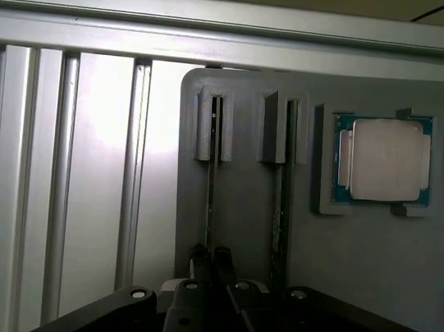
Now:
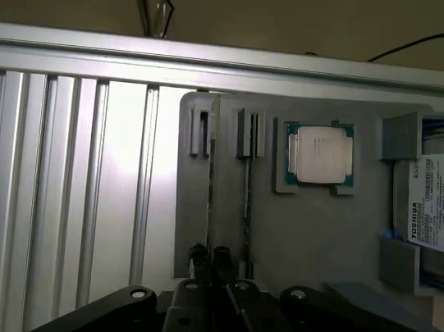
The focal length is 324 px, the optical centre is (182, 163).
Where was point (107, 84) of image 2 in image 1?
[77, 58]
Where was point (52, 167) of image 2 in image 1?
[1, 175]
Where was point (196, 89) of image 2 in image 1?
[205, 65]
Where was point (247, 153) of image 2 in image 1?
[281, 159]
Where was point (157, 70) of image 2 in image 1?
[148, 38]
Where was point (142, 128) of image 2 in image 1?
[127, 119]
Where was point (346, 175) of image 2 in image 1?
[421, 190]
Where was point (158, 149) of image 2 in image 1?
[150, 150]
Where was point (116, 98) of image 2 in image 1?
[90, 76]
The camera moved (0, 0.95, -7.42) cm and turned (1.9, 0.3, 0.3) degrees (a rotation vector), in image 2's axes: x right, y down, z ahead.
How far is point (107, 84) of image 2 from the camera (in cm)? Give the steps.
Match in image 1: (77, 58)
Lens distortion: small
With the camera's turn undone = (77, 58) rotated by (-1.9, -0.3, -0.3) degrees = (76, 70)
Disparity in x = 76 − 107 = -31 px
Pixels from centre = 76 − 182 = -106 px
Depth = (focal length × move right − pixels from centre × move ahead) ÷ disparity = (324 × 0 − (-106) × (-7.42)) ÷ (-31) = (0 − 786.52) ÷ (-31) = -786.52 ÷ (-31) = 25.4 cm
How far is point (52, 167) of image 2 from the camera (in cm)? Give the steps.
Match in image 1: (1, 175)
Lens distortion: small
With the camera's turn undone = (1, 175) rotated by (-1.9, -0.3, -0.3) degrees = (-1, 187)
Disparity in x = -1 − 52 = -53 px
Pixels from centre = -1 − 182 = -183 px
Depth = (focal length × move right − pixels from centre × move ahead) ÷ disparity = (324 × 0 − (-183) × (-7.42)) ÷ (-53) = (0 − 1357.86) ÷ (-53) = -1357.86 ÷ (-53) = 25.6 cm
